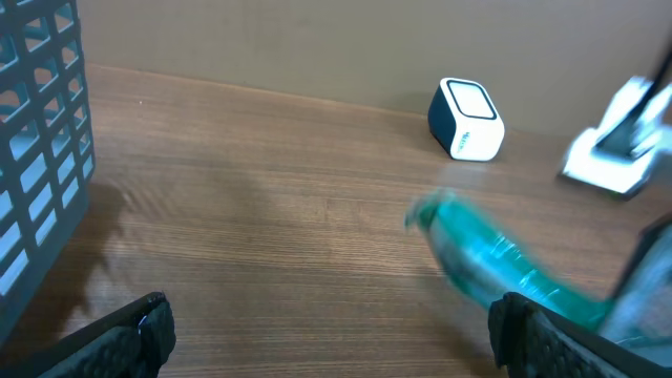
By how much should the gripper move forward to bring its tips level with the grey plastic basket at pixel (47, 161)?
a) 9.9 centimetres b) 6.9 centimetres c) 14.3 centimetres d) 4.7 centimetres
c) 14.3 centimetres
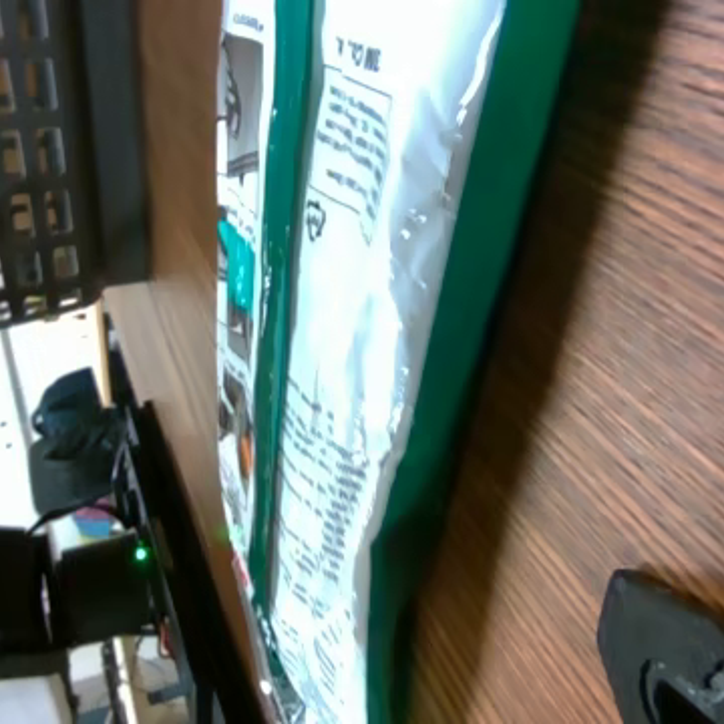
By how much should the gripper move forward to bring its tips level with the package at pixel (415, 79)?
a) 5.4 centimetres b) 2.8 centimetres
b) 2.8 centimetres
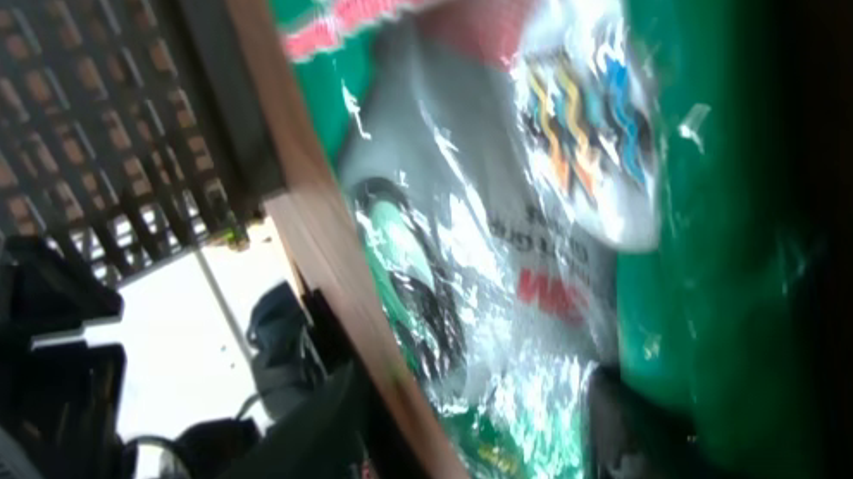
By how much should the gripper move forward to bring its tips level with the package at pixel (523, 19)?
0.7 centimetres
